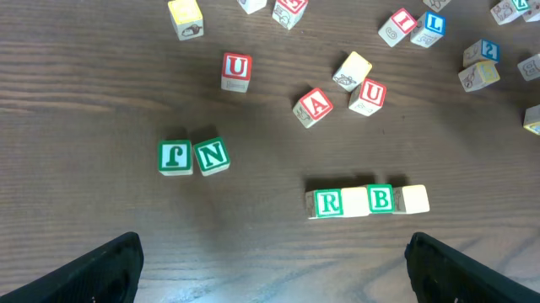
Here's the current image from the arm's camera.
<question>Suppose you stand behind the camera facing the same way. Which shoulder, right or left, is the green cube at (175, 156) closer to?</question>
<answer>Left.</answer>
<question>To help someone find the green cube at (175, 156), should I tell them to look right of the paler cube at (430, 29) in the image?</question>
<answer>No.</answer>
<question>Does a band rising from the image's bottom edge touch the green cube at (175, 156) before it touches the paler cube at (430, 29)?</question>
<answer>Yes.</answer>
